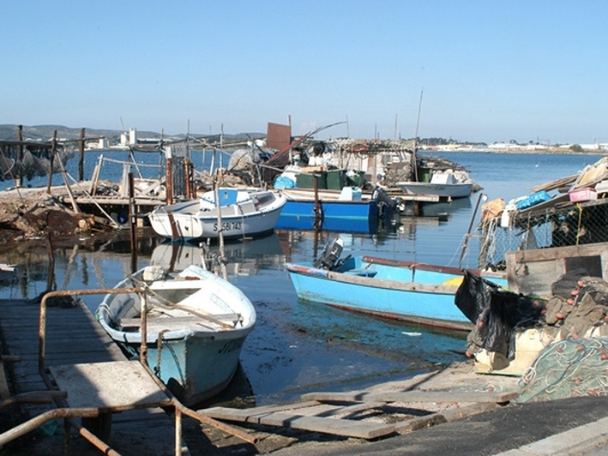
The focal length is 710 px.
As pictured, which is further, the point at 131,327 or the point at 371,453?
the point at 131,327

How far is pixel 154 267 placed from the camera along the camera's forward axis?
40.8 feet

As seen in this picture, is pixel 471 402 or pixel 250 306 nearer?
pixel 471 402

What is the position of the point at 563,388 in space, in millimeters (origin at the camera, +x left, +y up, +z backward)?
(-2579, -1596, -7078)

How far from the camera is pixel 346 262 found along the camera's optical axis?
1661 cm

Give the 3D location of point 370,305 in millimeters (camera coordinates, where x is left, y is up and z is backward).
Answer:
(-1360, -1579, -14446)

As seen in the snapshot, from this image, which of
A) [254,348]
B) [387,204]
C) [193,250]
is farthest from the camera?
[387,204]

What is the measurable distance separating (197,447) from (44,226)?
20.3 meters

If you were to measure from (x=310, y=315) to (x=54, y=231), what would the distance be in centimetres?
1423

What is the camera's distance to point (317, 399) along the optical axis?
324 inches

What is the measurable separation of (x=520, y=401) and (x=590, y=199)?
14.2ft

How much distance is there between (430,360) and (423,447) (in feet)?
21.6

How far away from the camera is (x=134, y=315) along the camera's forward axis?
11464 millimetres

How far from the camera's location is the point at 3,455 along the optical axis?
557 cm

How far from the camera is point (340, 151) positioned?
44700 millimetres

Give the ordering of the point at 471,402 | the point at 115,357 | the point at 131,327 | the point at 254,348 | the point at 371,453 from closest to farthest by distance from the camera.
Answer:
the point at 371,453 < the point at 471,402 < the point at 115,357 < the point at 131,327 < the point at 254,348

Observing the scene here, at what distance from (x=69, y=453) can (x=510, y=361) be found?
687 cm

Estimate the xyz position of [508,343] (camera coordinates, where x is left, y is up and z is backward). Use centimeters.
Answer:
(-294, -166, -1024)

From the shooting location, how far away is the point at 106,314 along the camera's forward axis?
10228 mm

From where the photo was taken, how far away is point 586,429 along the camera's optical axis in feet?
18.0

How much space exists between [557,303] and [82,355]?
638cm

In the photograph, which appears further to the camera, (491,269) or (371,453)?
(491,269)

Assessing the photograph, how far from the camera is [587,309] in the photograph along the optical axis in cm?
921
